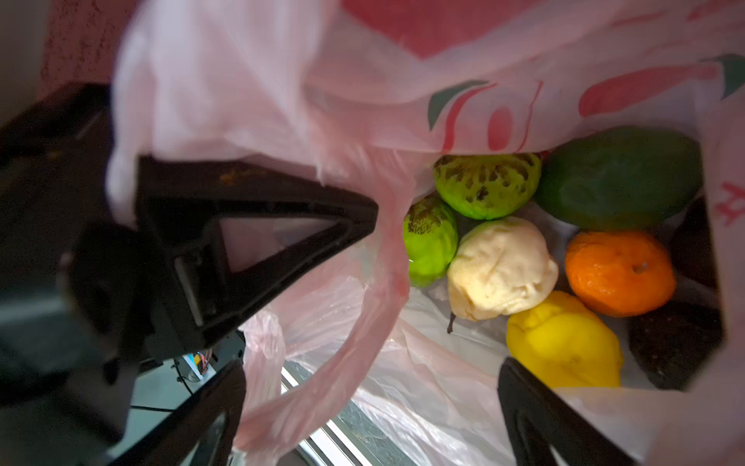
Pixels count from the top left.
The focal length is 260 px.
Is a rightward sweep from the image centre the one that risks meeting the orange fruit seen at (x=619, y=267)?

yes

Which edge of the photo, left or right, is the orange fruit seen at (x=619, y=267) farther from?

left

